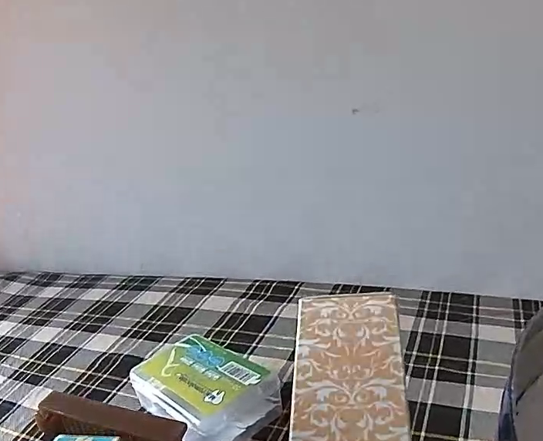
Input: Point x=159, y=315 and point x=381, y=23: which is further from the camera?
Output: point x=159, y=315
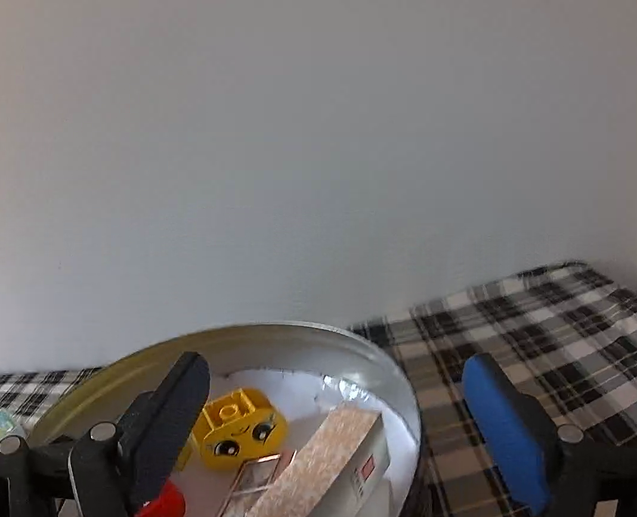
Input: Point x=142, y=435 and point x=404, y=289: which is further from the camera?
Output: point x=404, y=289
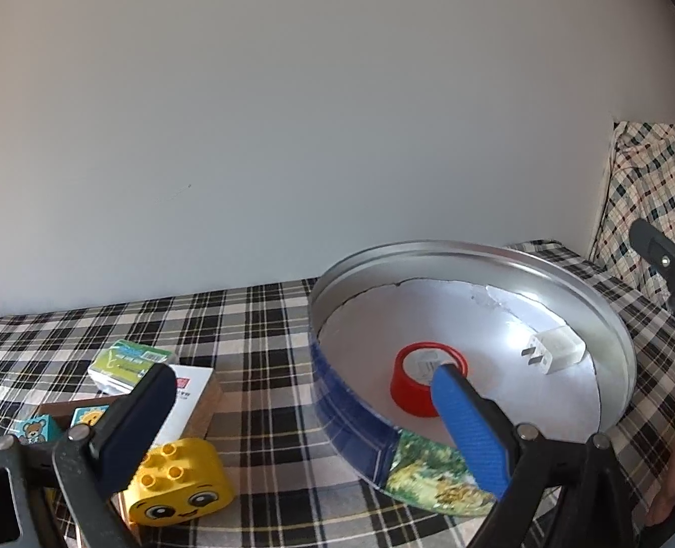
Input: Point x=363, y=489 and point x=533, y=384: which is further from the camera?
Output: point x=533, y=384
